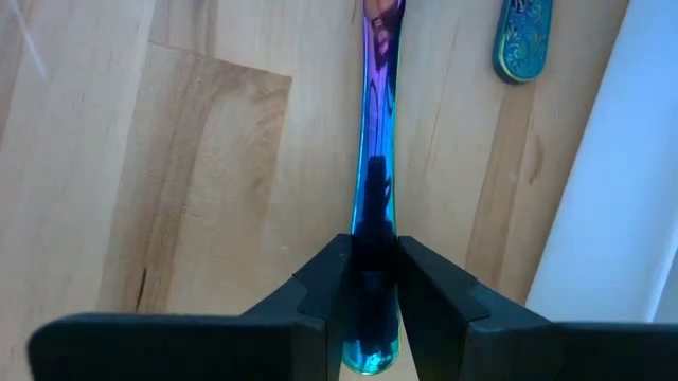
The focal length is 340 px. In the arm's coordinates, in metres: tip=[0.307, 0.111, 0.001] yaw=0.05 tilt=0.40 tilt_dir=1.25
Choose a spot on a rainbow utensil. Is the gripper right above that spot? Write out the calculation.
Rainbow utensil: at (378, 159)
Going straight down, the gripper lands at: (373, 253)
Offset right in the image ~ 0.000 m
Offset up in the image ~ 0.029 m
Image right, in the arm's axes = (cos(yaw), sin(yaw)) = (cos(0.05), sin(0.05)) = (0.999, 0.050)
Image up, in the arm's axes = (-sin(yaw), cos(yaw)) = (-0.050, 0.999)
Move = offset right * image right + offset up * image up = 0.000 * (0.999, 0.050) + 0.029 * (-0.050, 0.999) = (-0.001, 0.029) m
Target = tip + move = (0.307, 0.111) + (-0.001, 0.029) = (0.306, 0.140) m
Distance to move = sqrt((-0.001)**2 + 0.029**2) = 0.029 m
Lined up (within 0.02 m)? 0.029 >= 0.02, so no
